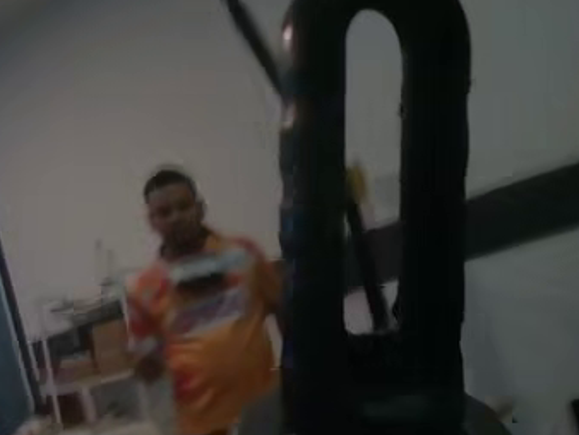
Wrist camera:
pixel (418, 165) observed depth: 7.7 cm
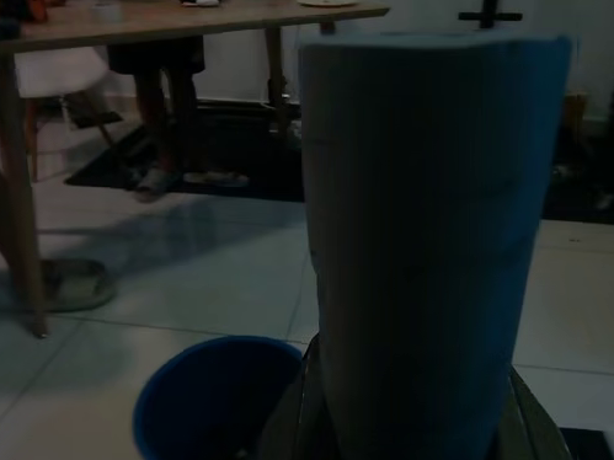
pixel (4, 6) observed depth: 117.1 cm
